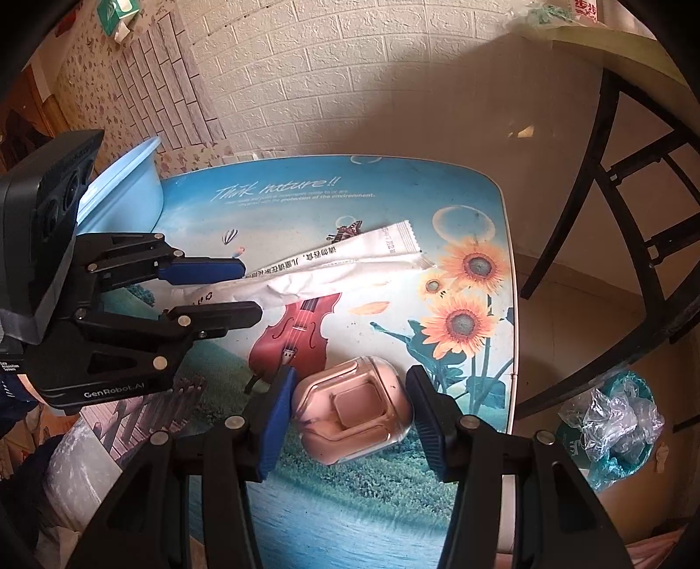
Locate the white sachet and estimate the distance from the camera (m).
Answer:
(350, 262), 0.170 m

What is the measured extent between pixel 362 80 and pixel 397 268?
1.934ft

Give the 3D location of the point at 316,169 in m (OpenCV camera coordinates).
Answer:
(-0.036, -0.140, 0.261)

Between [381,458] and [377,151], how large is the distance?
2.358 feet

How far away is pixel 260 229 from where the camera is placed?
212 millimetres

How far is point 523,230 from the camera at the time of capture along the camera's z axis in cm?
65.0

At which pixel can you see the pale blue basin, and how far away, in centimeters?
[131, 193], 19.0 centimeters

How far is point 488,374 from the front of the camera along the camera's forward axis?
0.398 feet

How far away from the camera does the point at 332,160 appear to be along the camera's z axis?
0.268 m

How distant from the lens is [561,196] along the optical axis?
50.3 centimetres

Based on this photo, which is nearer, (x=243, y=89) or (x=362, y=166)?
(x=362, y=166)

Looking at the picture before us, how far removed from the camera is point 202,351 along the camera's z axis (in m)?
0.152

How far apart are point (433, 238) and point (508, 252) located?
0.056 m

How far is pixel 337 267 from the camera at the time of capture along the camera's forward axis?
16.5 cm

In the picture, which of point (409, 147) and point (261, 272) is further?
point (409, 147)

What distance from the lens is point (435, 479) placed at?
9.7 centimetres

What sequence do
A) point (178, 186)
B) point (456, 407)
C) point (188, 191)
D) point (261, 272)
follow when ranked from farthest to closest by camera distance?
point (178, 186)
point (188, 191)
point (261, 272)
point (456, 407)

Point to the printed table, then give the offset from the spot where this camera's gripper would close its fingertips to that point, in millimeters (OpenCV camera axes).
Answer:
[350,502], offset (-1, 55, -33)

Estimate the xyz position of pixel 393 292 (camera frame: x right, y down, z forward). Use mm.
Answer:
(26, -5, 159)

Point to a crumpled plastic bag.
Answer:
(621,421)

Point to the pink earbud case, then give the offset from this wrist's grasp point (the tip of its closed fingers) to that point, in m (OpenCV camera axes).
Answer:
[350, 415], offset (-0.001, 0.008, -0.031)

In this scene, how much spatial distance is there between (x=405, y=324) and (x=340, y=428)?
7.0 centimetres
